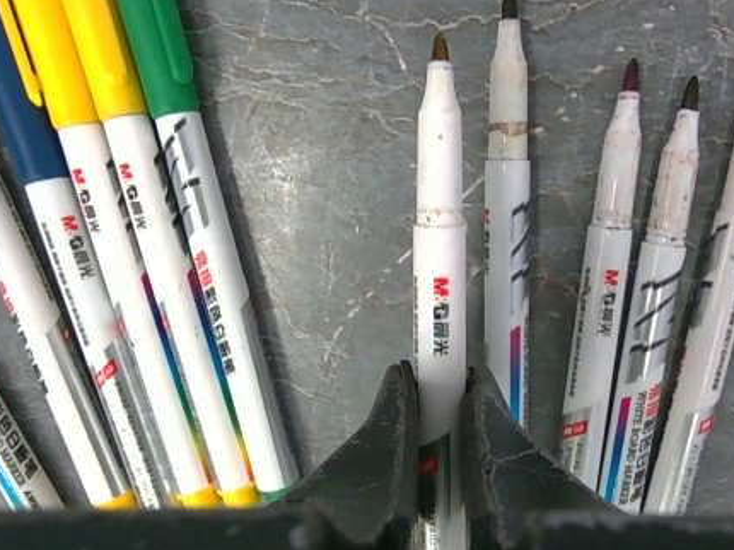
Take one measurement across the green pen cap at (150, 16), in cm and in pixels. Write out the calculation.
Physical span ~ 1.2 cm
Edges: (125, 24), (178, 8)
Apparent span = sqrt((178 - 125)**2 + (24 - 8)**2) = 55 px
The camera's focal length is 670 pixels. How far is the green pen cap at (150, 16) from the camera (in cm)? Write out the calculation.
Depth = focal length * physical span / apparent span = 670 * 1.2 / 55 = 14.6 cm
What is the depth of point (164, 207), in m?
0.15
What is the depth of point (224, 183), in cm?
15.9
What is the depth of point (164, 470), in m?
0.17
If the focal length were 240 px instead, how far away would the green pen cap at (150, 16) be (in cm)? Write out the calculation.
Depth = focal length * physical span / apparent span = 240 * 1.2 / 55 = 5.2 cm
